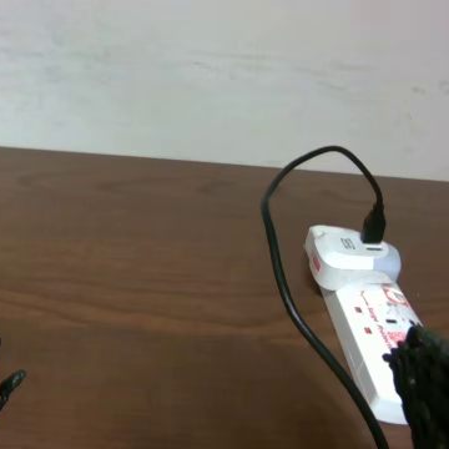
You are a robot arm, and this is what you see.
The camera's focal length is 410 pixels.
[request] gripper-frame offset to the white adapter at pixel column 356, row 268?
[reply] 13.6 centimetres to the right, 10.0 centimetres down and 21.3 centimetres forward
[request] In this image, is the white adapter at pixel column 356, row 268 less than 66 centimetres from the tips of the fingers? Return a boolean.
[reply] True
